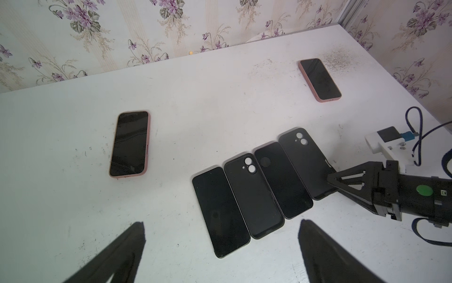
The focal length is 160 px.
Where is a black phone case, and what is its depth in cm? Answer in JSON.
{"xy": [262, 216], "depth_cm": 31.2}
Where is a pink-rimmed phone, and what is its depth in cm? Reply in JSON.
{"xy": [131, 143], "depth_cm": 35.8}
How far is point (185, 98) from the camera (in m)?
0.43
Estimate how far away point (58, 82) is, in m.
0.43
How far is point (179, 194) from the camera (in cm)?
32.7
